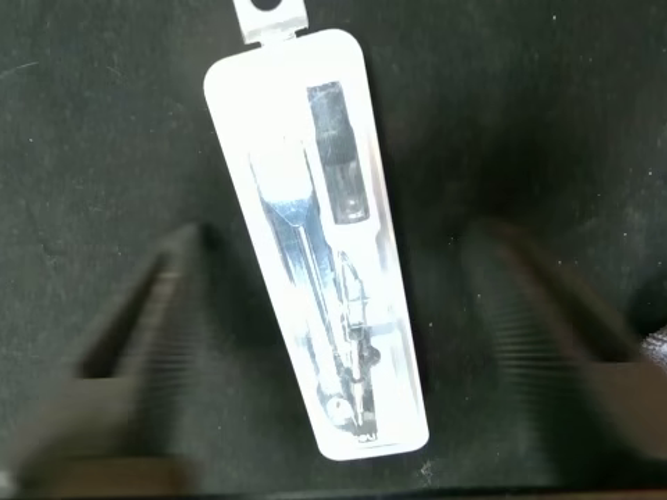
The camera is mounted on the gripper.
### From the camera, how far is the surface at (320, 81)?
10.2 cm.

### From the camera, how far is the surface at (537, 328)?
8.4 cm.

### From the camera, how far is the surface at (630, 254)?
12.8 cm.

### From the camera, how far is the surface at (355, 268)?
12.3 cm.

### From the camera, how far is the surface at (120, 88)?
10.3 cm.

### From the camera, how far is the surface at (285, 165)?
11.0 cm.

